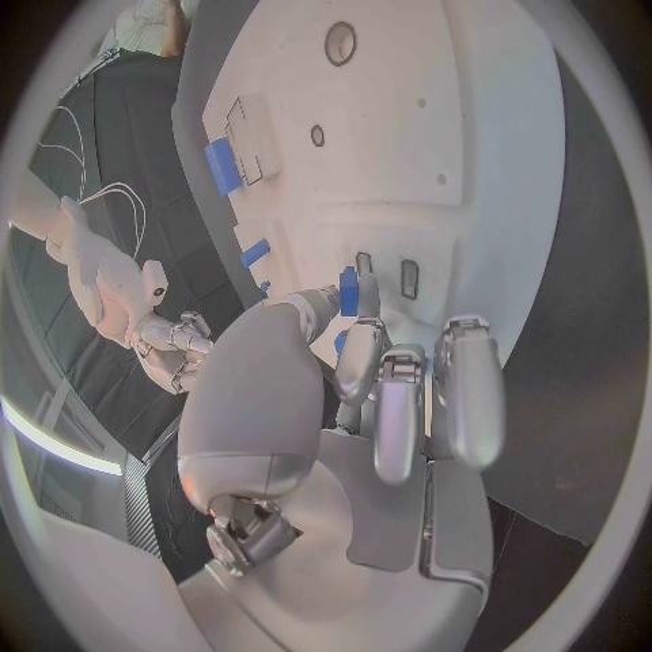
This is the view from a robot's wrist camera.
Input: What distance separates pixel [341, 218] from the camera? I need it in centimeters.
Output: 13.1 cm
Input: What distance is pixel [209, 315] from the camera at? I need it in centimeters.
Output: 105.9 cm
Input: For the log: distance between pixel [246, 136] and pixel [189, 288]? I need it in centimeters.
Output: 106.0 cm
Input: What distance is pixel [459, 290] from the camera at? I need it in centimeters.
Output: 9.7 cm
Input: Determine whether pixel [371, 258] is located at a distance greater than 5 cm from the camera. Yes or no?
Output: yes
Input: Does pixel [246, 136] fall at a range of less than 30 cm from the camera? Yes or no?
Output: yes
